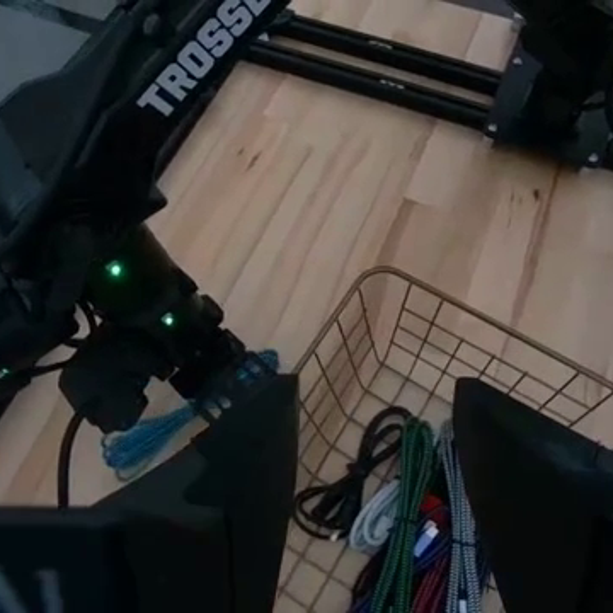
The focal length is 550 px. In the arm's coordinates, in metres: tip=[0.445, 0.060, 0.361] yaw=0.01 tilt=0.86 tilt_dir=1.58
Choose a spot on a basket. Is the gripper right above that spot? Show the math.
Basket: at (406, 339)
Where the gripper would land: (351, 566)
Gap right in the image ≈ 0.053 m
Gap up in the image ≈ 0.189 m
Image right, in the arm's axes = (cos(yaw), sin(yaw)) = (cos(0.01), sin(0.01)) = (1.000, 0.010)
Image up, in the arm's axes = (-sin(yaw), cos(yaw)) = (-0.010, 1.000)
Move = gap right × image right + gap up × image up = 0.053 × (1.000, 0.010) + 0.189 × (-0.010, 1.000) = (0.051, 0.190) m
Goal = tip + move = (0.445, 0.060) + (0.051, 0.190) = (0.496, 0.250) m
Length of the move = √(0.051² + 0.190²) = 0.197 m
Lined up (within 0.02 m)? 0.197 ≥ 0.02, so no
